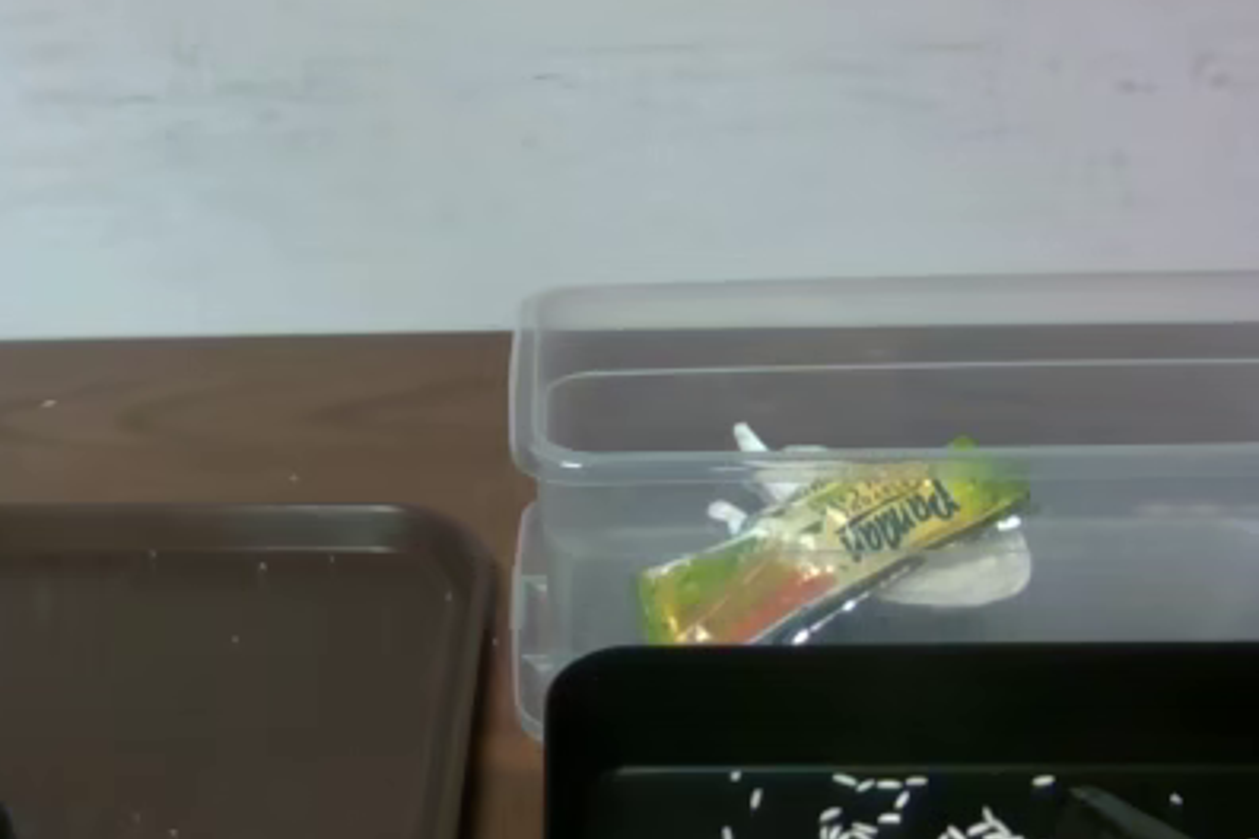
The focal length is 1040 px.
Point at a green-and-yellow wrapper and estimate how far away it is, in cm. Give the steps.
Position in the image: (844, 535)
Edge pixels: (645, 634), (984, 465)
Span in the image = √((984 − 645)² + (634 − 465)²) = 379 px
True span ≈ 12.1 cm
Distance = focal length × true span ÷ span in the image = 1040 × 12.1 ÷ 379 = 33.2 cm
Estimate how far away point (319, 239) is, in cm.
59.2
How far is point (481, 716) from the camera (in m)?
0.34
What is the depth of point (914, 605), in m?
0.34
